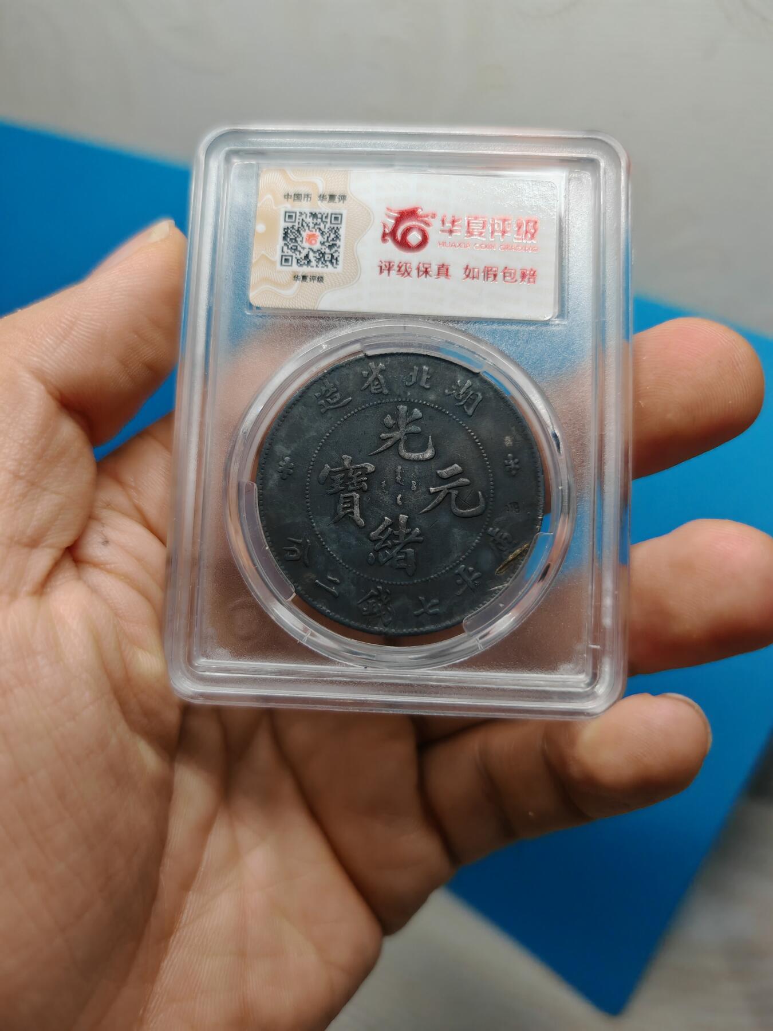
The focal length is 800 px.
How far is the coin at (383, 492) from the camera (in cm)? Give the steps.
Edge pixels: (256, 494), (545, 494)
Physical size ≈ 4.0 cm
Apparent size = 545 - 256 = 289 px
Depth = focal length × physical size / apparent size = 800 × 4.0 / 289 = 11.1 cm
